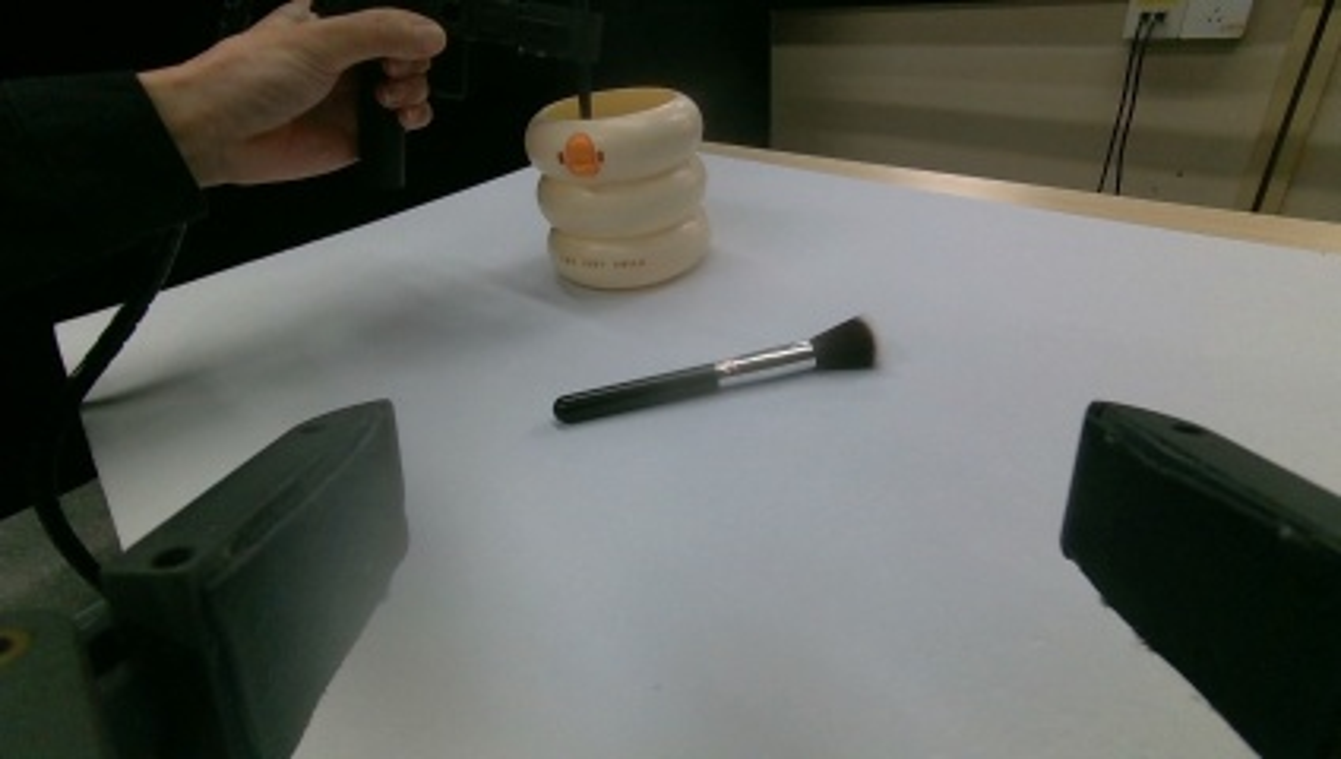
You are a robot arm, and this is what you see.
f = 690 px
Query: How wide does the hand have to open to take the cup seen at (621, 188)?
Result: 9.5 cm
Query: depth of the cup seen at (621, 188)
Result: 37.3 cm
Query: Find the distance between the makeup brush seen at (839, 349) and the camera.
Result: 31.1 cm
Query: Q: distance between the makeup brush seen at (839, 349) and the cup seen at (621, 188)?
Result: 15.0 cm
